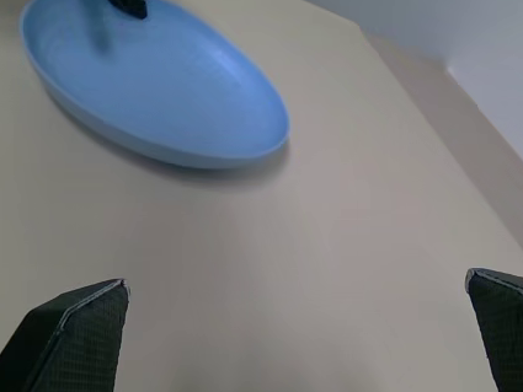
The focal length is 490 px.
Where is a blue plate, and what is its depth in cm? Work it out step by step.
Position in the image: (160, 84)
Edge pixels: (31, 3), (272, 153)
Apparent size = sqrt((272 - 31)**2 + (153 - 3)**2) = 284 px
Physical size ~ 18.2 cm
Distance = focal length * physical size / apparent size = 490 * 18.2 / 284 = 31.4 cm
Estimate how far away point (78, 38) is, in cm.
32.7
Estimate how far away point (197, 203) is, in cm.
29.5
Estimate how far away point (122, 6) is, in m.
0.360
